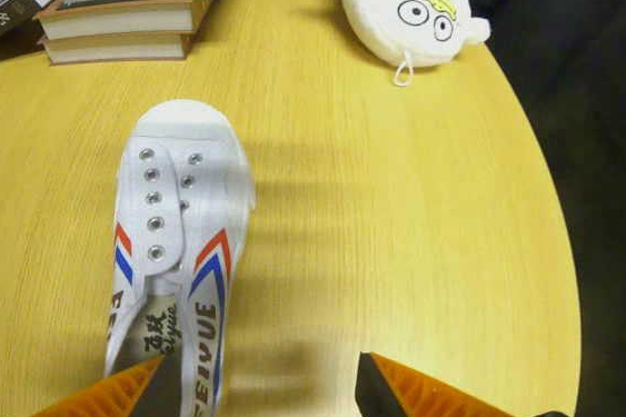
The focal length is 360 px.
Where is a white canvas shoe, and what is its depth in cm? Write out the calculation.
Location: (180, 244)
Edges: (113, 261), (231, 281)
Size in pixels = √((231 - 113)² + (281 - 261)²) = 120 px
Real size ≈ 6.9 cm
Depth = focal length · real size / size in pixels = 360 · 6.9 / 120 = 20.7 cm
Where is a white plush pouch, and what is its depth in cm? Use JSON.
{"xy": [408, 16], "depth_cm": 28.5}
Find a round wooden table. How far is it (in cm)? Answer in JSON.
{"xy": [396, 254], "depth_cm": 26.1}
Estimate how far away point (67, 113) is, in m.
0.30
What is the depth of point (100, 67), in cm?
32.9
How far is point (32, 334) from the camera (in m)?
0.21
